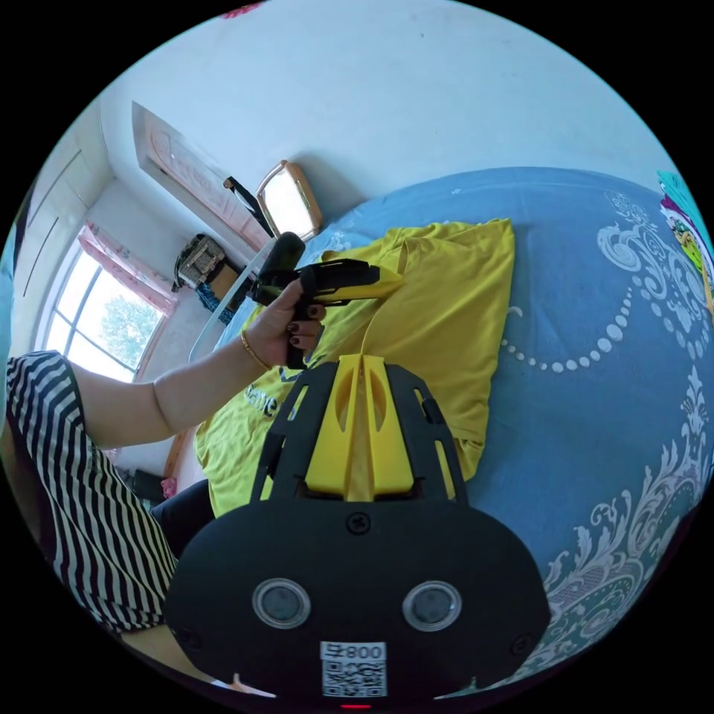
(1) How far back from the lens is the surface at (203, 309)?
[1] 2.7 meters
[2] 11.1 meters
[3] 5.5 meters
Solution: 1
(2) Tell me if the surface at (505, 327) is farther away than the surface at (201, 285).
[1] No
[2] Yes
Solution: 1
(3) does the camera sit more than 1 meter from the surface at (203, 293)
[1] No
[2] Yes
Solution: 2
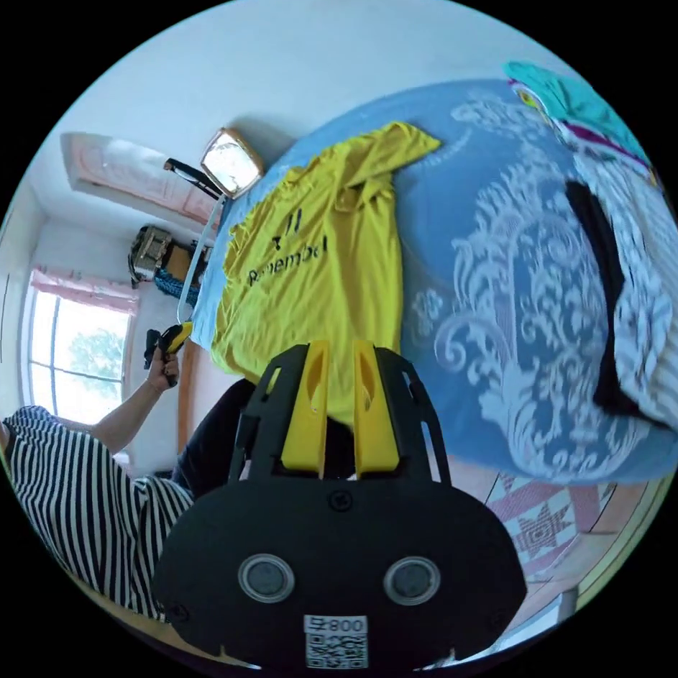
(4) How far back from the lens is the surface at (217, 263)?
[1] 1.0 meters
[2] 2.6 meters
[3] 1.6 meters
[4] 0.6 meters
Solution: 1
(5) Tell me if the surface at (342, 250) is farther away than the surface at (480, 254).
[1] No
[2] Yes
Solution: 2
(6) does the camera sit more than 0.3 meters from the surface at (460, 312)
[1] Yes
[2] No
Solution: 2
